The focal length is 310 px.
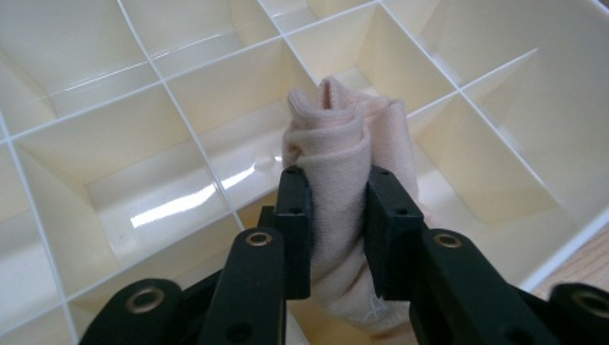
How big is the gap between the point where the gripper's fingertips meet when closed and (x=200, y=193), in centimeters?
7.9

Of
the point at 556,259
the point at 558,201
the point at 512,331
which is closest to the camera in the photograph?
the point at 512,331

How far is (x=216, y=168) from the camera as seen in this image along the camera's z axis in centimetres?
16.5

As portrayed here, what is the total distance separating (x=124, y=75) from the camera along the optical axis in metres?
0.181

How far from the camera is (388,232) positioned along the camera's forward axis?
0.074 metres

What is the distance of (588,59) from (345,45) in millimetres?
115

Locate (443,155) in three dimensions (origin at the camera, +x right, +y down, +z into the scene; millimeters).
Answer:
(77, -9, 173)

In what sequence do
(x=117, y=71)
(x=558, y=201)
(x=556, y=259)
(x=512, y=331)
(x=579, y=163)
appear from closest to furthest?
(x=512, y=331) < (x=556, y=259) < (x=558, y=201) < (x=579, y=163) < (x=117, y=71)

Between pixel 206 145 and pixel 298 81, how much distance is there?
2.41 inches

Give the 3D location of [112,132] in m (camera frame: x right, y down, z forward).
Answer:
(-0.085, -0.018, 0.137)

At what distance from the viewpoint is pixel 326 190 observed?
0.088 meters

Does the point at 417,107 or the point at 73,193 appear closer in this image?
the point at 73,193

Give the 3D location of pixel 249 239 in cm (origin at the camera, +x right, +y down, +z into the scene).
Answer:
(-1.3, 1.5, 7.1)

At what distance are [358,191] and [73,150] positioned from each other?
0.123 m

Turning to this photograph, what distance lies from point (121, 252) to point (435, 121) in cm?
16.9

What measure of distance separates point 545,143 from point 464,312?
0.558 feet

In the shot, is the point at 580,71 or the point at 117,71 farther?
the point at 117,71

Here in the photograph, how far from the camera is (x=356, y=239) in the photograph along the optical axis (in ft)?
0.307

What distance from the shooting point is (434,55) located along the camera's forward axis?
21.1 cm

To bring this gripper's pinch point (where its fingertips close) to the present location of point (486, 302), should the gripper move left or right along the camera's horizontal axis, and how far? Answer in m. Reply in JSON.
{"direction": "right", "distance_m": 0.021}

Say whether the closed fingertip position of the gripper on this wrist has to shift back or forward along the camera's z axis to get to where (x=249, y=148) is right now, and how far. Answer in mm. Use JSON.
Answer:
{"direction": "forward", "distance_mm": 58}

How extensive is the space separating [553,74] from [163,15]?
0.209 metres

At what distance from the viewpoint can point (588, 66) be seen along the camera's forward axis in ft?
0.474

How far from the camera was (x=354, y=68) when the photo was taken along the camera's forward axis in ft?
0.660

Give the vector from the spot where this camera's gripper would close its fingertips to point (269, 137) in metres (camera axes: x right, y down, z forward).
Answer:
(-0.029, -0.027, 0.062)

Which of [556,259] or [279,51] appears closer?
[556,259]

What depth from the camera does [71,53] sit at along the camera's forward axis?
0.533 feet
